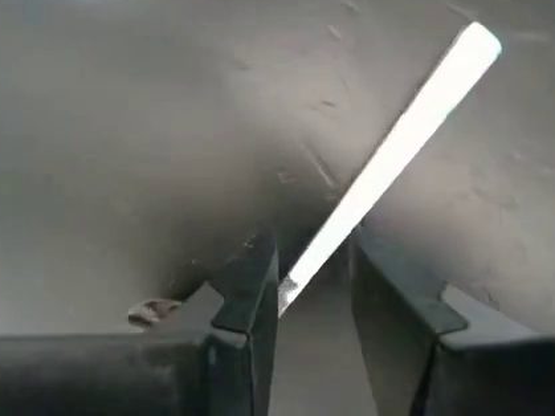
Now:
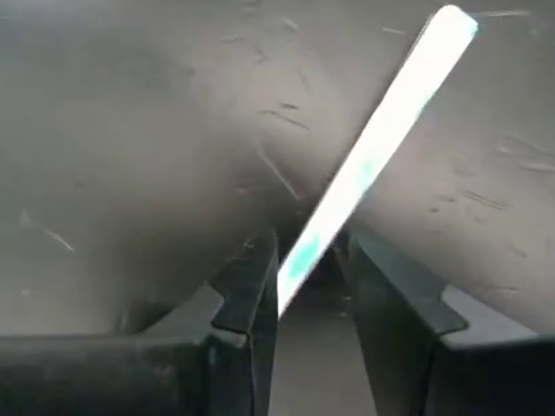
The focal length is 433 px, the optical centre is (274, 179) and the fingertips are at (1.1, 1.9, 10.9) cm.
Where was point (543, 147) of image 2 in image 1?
[554, 158]
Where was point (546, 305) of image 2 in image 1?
[540, 300]
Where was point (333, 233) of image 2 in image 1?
[352, 226]
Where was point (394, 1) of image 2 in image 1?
[429, 17]
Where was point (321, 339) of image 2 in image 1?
[327, 331]
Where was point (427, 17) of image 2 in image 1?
[457, 32]
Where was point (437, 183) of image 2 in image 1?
[453, 183]
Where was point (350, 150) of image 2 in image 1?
[378, 148]
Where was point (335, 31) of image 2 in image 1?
[375, 40]
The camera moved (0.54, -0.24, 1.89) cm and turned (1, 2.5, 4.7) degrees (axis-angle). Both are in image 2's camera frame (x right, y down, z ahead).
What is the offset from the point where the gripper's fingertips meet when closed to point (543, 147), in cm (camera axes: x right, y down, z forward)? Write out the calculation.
In image 1: (554, 158)
Lens distortion: small
With the camera's turn undone = (554, 158) rotated by (-1, -2.5, -4.7) degrees = (525, 145)
Parallax in x = 525 - 543 = -18 px
Pixels from centre = 525 - 274 = 251 px
Depth = (focal length * move right - pixels from centre * move ahead) / parallax = (433 * 0.54 - 251 * 1.89) / (-18) = (233.82 - 474.39) / (-18) = -240.57 / (-18) = 13.4 cm
Right of the camera = (x - centre x) * depth / focal length = (543 - 274) * 13.4 / 433 = 8.3 cm
Down from the camera = (y - centre y) * depth / focal length = (147 - 179) * 13.4 / 433 = -1.0 cm
Offset = (right, down, depth) - fingertips = (8.3, -1.0, 13.4) - (1.1, 1.9, 10.9) = (7.2, -2.9, 2.5) cm
Would closing now pinch that exact spot? no
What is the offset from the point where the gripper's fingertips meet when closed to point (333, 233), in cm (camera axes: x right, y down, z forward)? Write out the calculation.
In image 1: (352, 226)
Lens distortion: small, but the shift is too small to rely on once the turn is undone
Depth ≈ 12.9 cm
Right of the camera = (x - centre x) * depth / focal length = (333 - 274) * 12.9 / 433 = 1.8 cm
Down from the camera = (y - centre y) * depth / focal length = (233 - 179) * 12.9 / 433 = 1.6 cm
Offset = (right, down, depth) - fingertips = (1.8, 1.6, 12.9) - (1.1, 1.9, 10.9) = (0.7, -0.3, 2.0) cm
Would closing now pinch that exact spot? no
